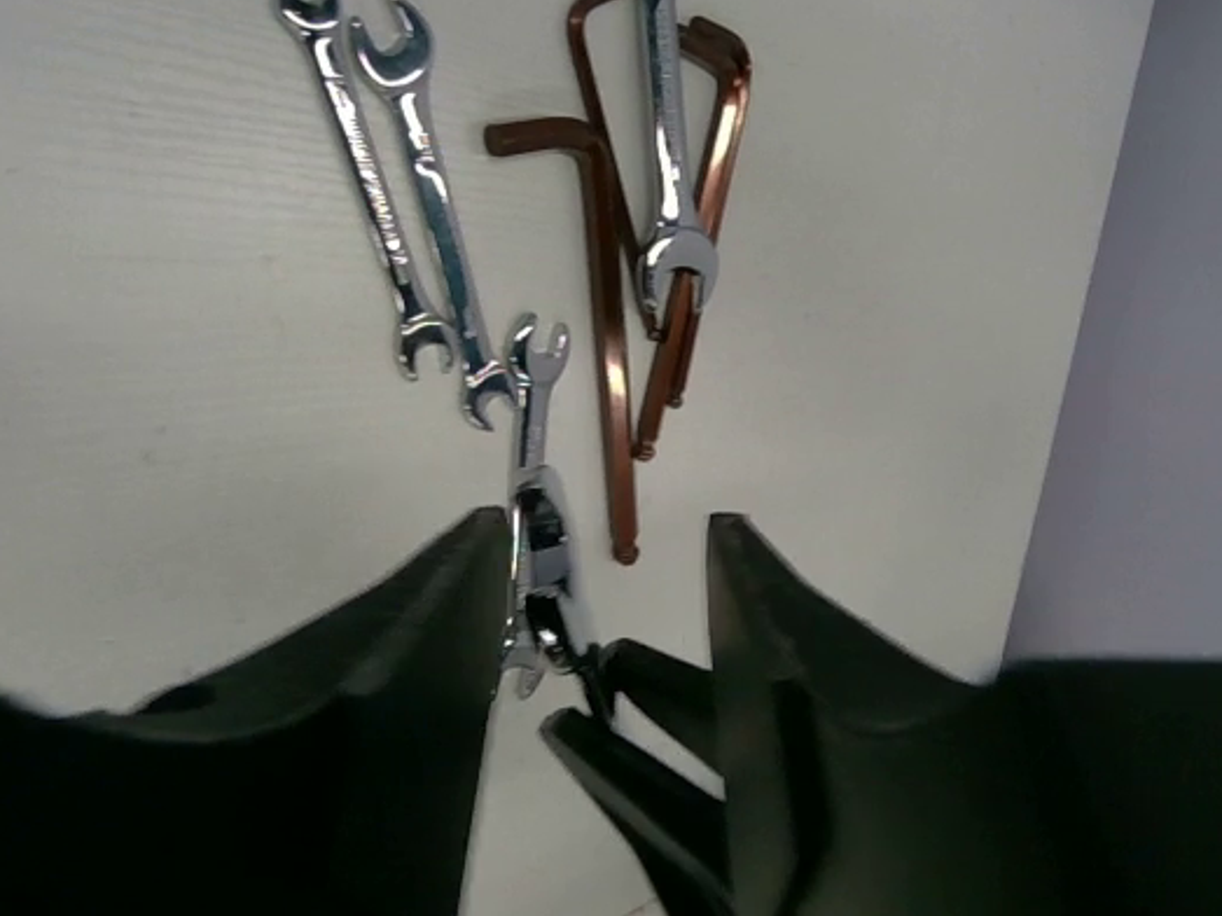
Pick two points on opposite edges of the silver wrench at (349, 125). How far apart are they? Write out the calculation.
Actual span: about 10.1 cm
Edges: (307, 0), (424, 345)
Apparent span = sqrt((424 - 307)^2 + (345 - 0)^2) = 364 px
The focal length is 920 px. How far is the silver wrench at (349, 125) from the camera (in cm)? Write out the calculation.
Distance from the camera = focal length * actual span / apparent span = 920 * 10.1 / 364 = 25.5 cm
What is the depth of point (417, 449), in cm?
29.6
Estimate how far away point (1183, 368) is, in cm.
62.6
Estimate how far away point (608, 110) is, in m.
0.311
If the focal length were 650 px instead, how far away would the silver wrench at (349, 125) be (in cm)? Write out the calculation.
Distance from the camera = focal length * actual span / apparent span = 650 * 10.1 / 364 = 18.0 cm
